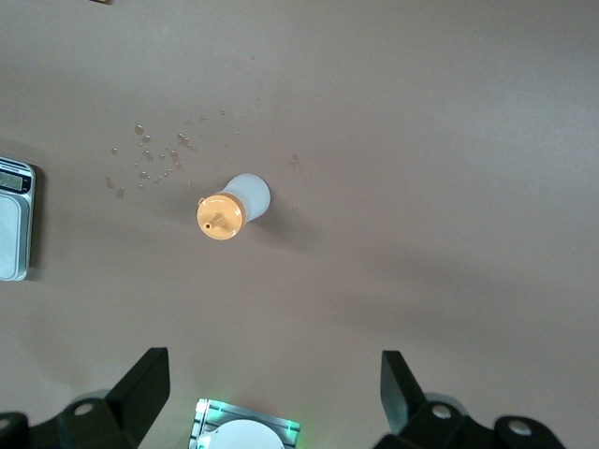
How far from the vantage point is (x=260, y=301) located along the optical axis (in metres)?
0.611

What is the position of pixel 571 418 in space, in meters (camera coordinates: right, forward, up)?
(0.470, 0.627, -0.336)

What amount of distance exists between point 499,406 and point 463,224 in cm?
34.1

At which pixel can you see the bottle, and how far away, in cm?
(232, 208), 40.9 cm

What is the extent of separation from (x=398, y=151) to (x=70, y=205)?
20.96 inches

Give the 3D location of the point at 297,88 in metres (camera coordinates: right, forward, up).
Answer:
(-0.007, 0.526, 0.201)

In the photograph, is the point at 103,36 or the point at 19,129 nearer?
the point at 103,36

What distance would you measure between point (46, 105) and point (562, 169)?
787 millimetres

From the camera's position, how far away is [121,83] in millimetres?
540

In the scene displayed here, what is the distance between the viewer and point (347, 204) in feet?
1.845

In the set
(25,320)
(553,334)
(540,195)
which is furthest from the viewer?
(25,320)

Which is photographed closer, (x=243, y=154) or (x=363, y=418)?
(x=243, y=154)

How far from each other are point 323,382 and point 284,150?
408mm

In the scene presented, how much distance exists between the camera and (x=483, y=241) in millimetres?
563

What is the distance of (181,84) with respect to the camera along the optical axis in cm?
53.5

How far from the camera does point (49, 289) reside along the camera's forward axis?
631 mm

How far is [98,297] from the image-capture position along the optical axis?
0.629 m

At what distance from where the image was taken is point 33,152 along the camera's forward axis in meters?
0.573
